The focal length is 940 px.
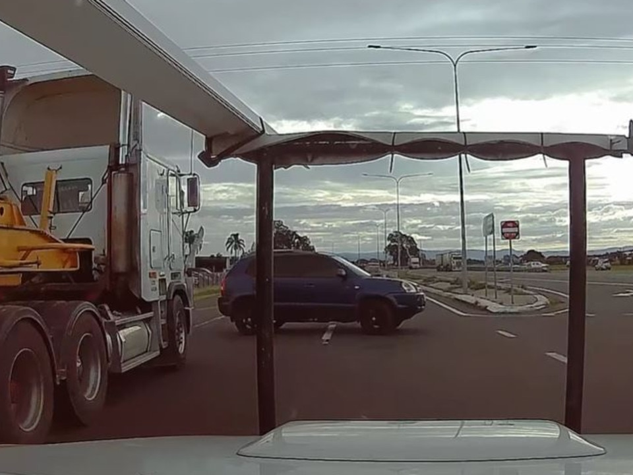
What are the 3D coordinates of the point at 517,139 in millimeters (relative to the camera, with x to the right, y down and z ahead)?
(1459, -711, 6862)

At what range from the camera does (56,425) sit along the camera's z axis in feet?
30.4

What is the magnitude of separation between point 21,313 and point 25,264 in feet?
3.26

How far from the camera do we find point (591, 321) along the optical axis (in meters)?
22.6

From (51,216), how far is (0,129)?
1246 millimetres

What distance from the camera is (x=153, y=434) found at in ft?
29.0

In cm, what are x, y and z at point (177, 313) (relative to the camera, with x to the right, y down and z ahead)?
(-199, 108, 1342)

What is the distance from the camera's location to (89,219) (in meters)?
11.3

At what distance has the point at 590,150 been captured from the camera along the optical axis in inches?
277

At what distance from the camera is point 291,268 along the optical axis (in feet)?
66.3

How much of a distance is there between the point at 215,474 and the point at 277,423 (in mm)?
6356

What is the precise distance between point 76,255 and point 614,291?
104 feet

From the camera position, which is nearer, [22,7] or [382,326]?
[22,7]

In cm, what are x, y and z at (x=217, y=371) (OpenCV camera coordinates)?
(-139, 189, 1324)

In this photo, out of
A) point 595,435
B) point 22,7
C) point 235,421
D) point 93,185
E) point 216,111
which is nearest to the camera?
point 595,435

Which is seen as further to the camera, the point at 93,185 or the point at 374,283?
the point at 374,283

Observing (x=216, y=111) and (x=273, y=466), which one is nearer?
(x=273, y=466)

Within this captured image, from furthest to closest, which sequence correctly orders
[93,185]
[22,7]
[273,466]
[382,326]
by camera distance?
[382,326] > [93,185] > [22,7] > [273,466]

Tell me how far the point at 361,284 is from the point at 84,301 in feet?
34.5

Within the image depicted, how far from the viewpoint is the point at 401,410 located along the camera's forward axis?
10.0 meters

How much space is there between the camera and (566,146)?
22.9ft

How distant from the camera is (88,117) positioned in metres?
11.8

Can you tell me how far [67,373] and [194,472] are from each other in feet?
21.0
